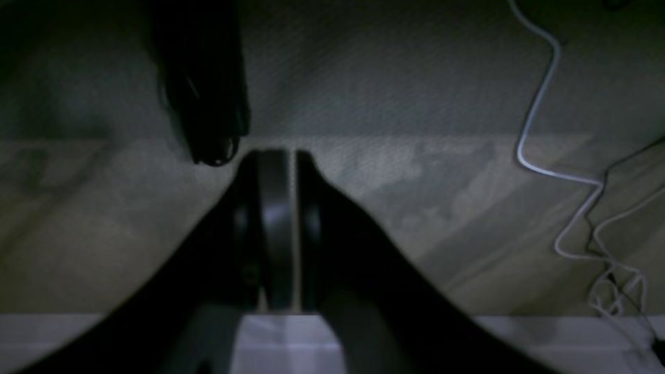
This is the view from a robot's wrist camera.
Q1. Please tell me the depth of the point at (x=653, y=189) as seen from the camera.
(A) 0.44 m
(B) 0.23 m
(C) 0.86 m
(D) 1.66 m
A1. C

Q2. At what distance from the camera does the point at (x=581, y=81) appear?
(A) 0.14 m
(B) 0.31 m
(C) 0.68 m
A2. C

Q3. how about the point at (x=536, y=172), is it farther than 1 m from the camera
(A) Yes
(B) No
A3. B

